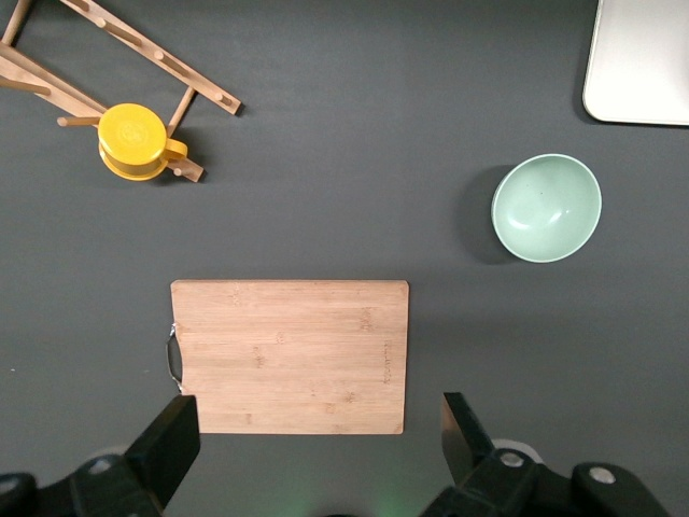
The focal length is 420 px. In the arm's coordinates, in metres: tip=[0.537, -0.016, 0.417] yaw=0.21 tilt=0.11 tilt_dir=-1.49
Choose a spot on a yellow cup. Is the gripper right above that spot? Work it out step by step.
Yellow cup: pixel (135, 145)
Where the gripper would land: (344, 246)
Gap right in the image ≈ -0.220 m
Gap up in the image ≈ 0.134 m
Image right, in the arm's axes = (cos(yaw), sin(yaw)) = (cos(0.21), sin(0.21)) = (0.978, 0.208)
Image up, in the arm's axes = (-sin(yaw), cos(yaw)) = (-0.208, 0.978)
Move = gap right · image right + gap up · image up = -0.220 · (0.978, 0.208) + 0.134 · (-0.208, 0.978) = (-0.243, 0.085) m
Target = tip + move = (0.537, -0.016) + (-0.243, 0.085) = (0.294, 0.069) m
Distance to move = √((-0.243)² + 0.085²) = 0.257 m
Lined up (within 0.02 m)? 0.257 ≥ 0.02, so no
